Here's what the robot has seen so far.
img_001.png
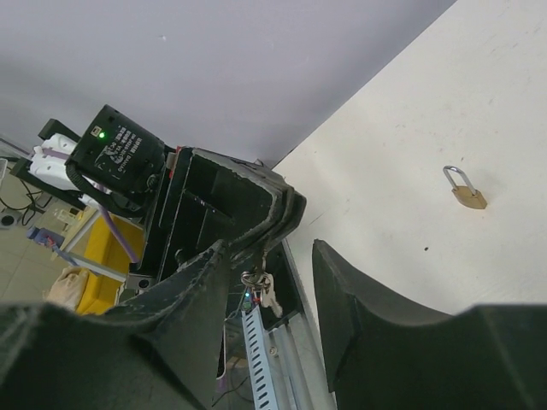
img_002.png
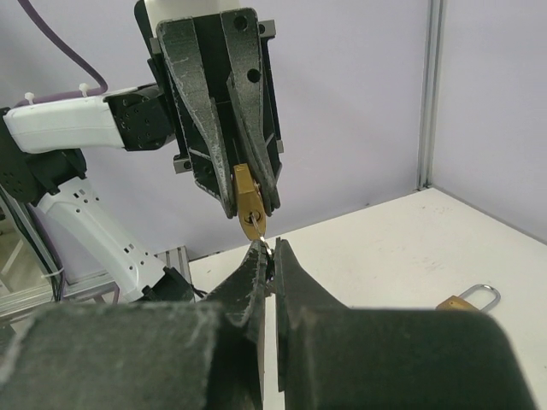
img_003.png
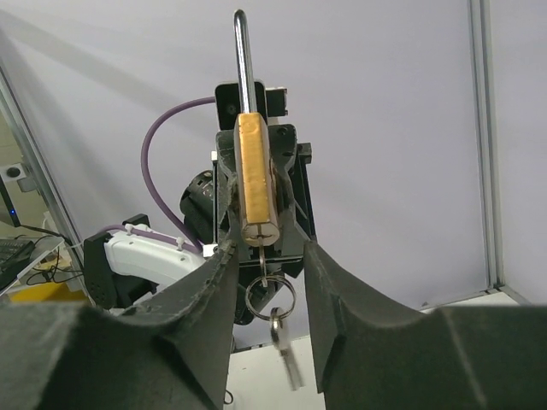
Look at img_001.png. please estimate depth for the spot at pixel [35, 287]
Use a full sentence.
The photo places the spot at pixel [35, 287] at a depth of 239.8 cm.

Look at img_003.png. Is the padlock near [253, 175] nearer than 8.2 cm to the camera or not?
No.

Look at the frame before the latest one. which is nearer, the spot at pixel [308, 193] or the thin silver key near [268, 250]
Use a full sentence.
Comparing the spot at pixel [308, 193] and the thin silver key near [268, 250], the smaller distance from the camera belongs to the thin silver key near [268, 250].

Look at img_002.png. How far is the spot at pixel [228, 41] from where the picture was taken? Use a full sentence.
The spot at pixel [228, 41] has a depth from the camera of 19.2 cm.

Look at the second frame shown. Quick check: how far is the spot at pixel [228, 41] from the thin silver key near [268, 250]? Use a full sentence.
The estimated distance from the thin silver key near [268, 250] to the spot at pixel [228, 41] is 13.3 cm.

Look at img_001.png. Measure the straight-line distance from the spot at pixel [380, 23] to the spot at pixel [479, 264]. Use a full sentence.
The straight-line distance between the spot at pixel [380, 23] and the spot at pixel [479, 264] is 53.0 cm.

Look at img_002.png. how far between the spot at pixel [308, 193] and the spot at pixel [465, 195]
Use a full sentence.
The 3D distance between the spot at pixel [308, 193] and the spot at pixel [465, 195] comes to 41.6 cm.

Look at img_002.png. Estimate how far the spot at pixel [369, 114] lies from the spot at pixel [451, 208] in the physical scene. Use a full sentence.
Taking depth into account, the spot at pixel [451, 208] and the spot at pixel [369, 114] are 31.7 cm apart.

